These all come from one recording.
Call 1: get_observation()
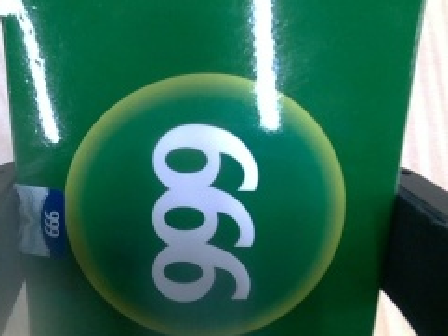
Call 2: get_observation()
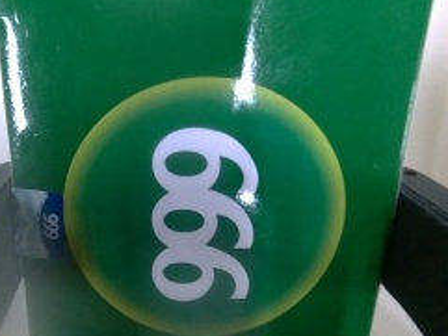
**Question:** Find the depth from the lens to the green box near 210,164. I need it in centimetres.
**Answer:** 7.4 centimeters.

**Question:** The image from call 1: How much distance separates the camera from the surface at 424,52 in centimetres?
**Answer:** 20.7 centimeters.

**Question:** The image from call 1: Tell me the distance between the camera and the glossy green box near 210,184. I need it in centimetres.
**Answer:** 7.6 centimeters.

